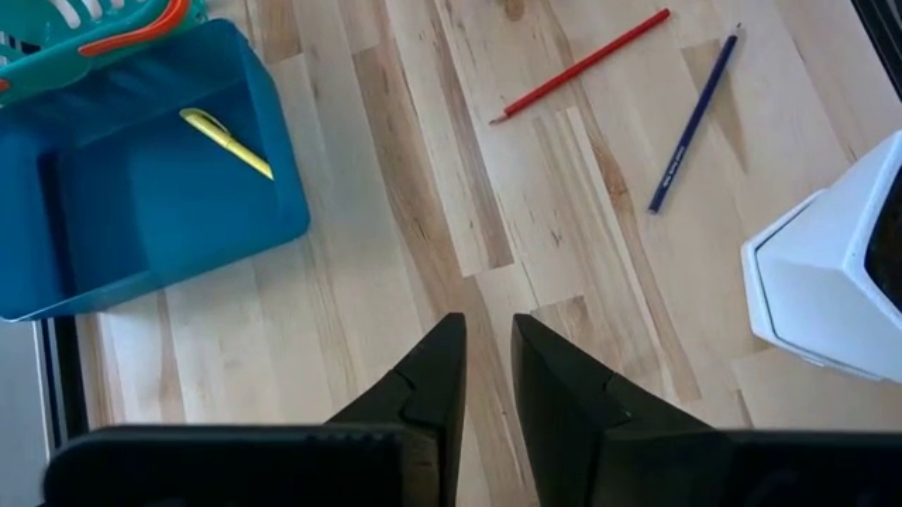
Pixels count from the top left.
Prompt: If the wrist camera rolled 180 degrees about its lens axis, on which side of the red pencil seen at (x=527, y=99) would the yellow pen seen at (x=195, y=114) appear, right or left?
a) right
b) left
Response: a

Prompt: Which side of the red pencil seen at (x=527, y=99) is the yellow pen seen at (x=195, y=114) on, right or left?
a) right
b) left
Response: b

